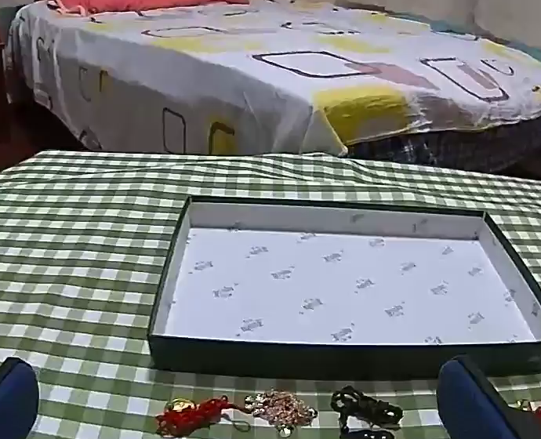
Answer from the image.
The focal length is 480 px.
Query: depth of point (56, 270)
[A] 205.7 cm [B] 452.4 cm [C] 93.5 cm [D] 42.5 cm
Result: D
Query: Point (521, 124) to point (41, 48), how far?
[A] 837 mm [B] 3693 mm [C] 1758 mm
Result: C
